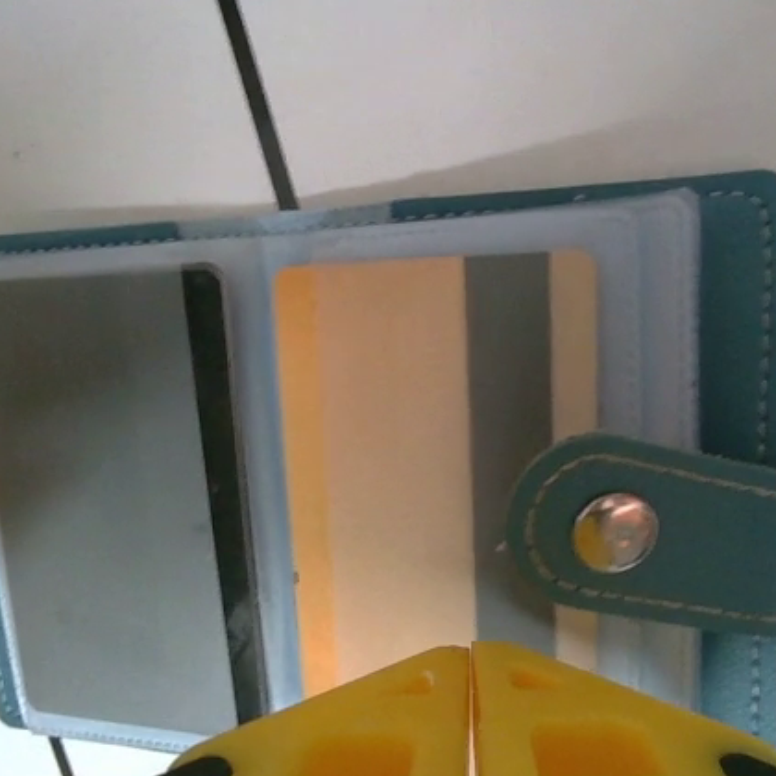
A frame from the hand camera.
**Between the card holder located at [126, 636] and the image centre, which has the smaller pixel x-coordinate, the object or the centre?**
the object

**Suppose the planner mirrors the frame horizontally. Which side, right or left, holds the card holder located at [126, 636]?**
right

